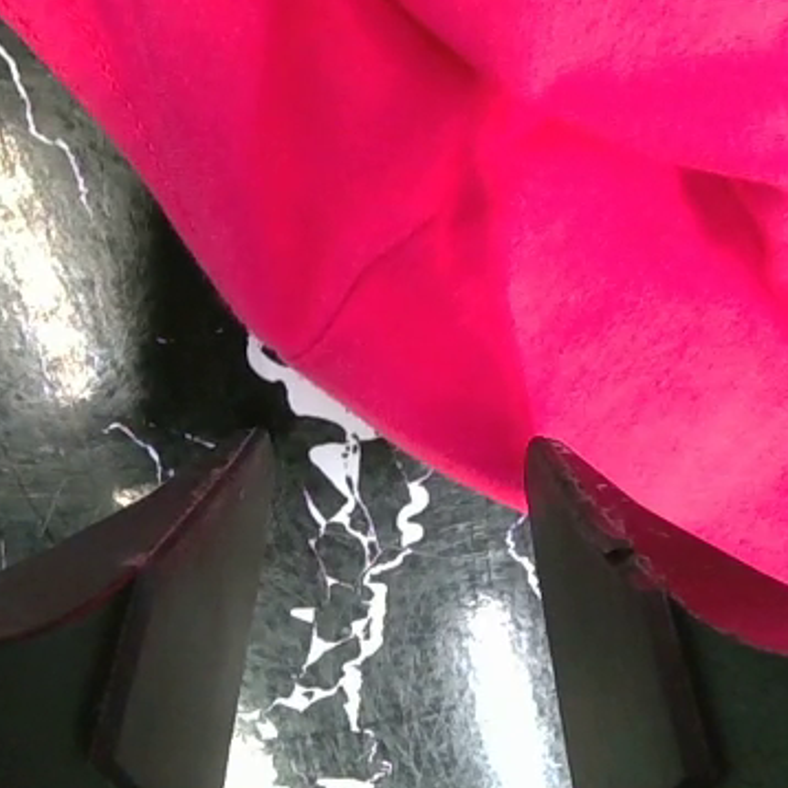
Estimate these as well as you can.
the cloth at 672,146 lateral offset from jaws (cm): 3.9 to the right
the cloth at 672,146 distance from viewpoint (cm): 11.9
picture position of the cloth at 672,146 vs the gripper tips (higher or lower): higher
